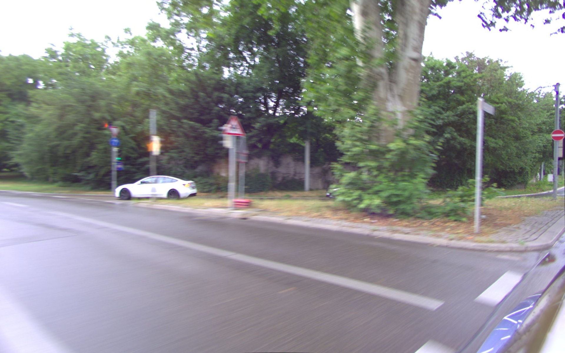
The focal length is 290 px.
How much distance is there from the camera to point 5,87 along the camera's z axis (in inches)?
1326

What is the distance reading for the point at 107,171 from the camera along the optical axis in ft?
80.0

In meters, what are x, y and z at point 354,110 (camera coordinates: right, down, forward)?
(2.29, -1.83, 8.86)

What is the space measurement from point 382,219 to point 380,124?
2.77 m

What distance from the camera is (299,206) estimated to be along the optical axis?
38.1 feet

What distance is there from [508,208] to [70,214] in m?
16.2

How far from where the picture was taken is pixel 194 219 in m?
9.71

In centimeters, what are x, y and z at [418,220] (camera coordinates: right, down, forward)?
(393, 128, 822)

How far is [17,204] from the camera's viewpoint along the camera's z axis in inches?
527

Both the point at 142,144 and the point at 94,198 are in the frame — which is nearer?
the point at 94,198

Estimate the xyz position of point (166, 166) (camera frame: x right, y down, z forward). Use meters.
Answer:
(-9.86, -0.58, 25.80)

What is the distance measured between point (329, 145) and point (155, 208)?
15.0m

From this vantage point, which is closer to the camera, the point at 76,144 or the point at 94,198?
the point at 94,198

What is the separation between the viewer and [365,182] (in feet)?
32.2

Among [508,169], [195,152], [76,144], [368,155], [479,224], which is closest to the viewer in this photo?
[479,224]

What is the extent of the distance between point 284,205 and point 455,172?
19540 millimetres

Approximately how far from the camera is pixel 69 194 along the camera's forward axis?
20067 millimetres

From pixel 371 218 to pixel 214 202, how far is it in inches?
282

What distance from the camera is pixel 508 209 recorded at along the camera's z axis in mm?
10712

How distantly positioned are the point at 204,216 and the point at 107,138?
1578 centimetres

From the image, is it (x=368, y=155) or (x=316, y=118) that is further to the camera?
(x=316, y=118)

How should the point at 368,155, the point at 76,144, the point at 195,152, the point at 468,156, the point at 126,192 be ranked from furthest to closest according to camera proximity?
the point at 468,156, the point at 76,144, the point at 195,152, the point at 126,192, the point at 368,155

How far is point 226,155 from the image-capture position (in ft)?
65.5
